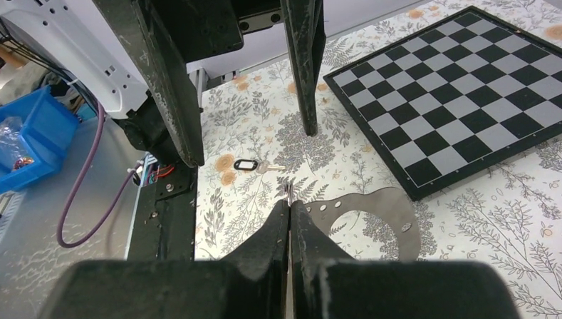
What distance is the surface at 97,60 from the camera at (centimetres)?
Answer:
Approximately 44.6 centimetres.
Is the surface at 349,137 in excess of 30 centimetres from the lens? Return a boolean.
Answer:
True
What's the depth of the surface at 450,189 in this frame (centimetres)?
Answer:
The camera is 39.3 centimetres from the surface at 450,189.
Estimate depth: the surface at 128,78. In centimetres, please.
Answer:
The depth is 48.7 centimetres.
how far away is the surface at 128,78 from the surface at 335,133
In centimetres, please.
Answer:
Around 34.1 centimetres, point to point.
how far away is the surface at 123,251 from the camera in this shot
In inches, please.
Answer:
It's roughly 20.5 inches from the lens.
